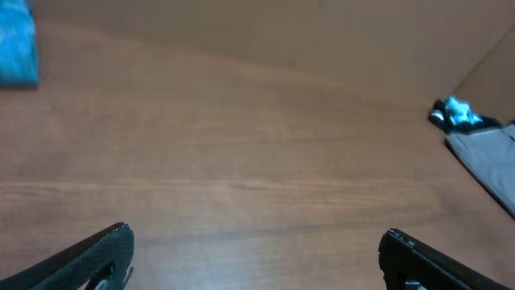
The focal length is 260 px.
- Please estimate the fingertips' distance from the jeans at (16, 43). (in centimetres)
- 39.6 cm
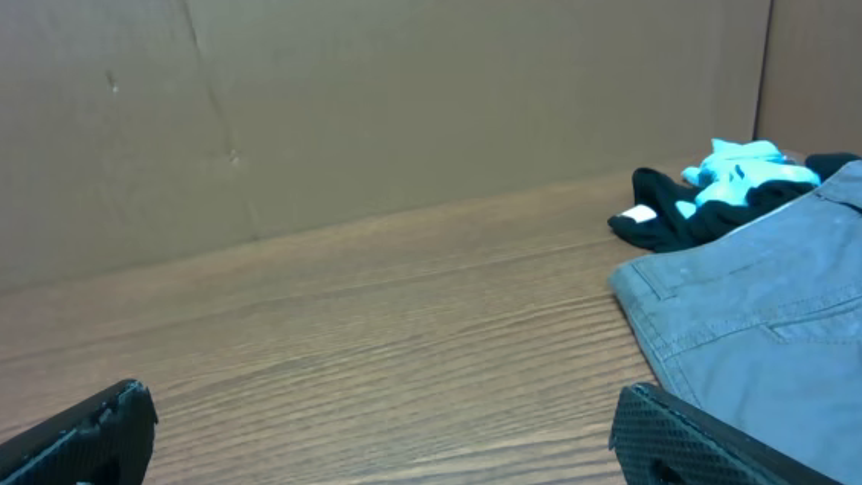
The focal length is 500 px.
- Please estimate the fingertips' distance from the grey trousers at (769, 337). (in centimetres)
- 31.4 cm
